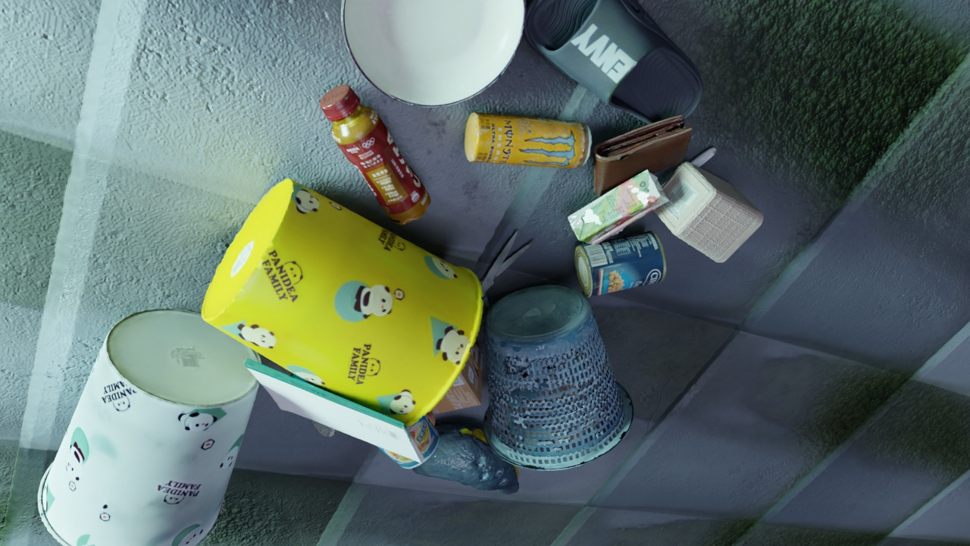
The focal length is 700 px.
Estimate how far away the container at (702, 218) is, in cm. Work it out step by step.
Edge pixels: (664, 183), (742, 245)
True size ≈ 13.4 cm
Size in the image = √((742 - 664)² + (245 - 183)²) = 100 px
Distance from the camera = focal length × true size / size in the image = 700 × 13.4 / 100 = 93.8 cm
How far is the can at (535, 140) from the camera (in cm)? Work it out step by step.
Edge pixels: (464, 136), (590, 146)
True size ≈ 15.2 cm
Size in the image = √((590 - 464)² + (146 - 136)²) = 126 px
Distance from the camera = focal length × true size / size in the image = 700 × 15.2 / 126 = 84.4 cm
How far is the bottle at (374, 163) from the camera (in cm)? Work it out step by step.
Edge pixels: (330, 90), (419, 218)
True size ≈ 18.1 cm
Size in the image = √((419 - 330)² + (218 - 90)²) = 156 px
Distance from the camera = focal length × true size / size in the image = 700 × 18.1 / 156 = 81.2 cm
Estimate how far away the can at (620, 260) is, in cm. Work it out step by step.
Edge pixels: (576, 272), (665, 256)
True size ≈ 12.8 cm
Size in the image = √((665 - 576)² + (272 - 256)²) = 90 px
Distance from the camera = focal length × true size / size in the image = 700 × 12.8 / 90 = 99.6 cm
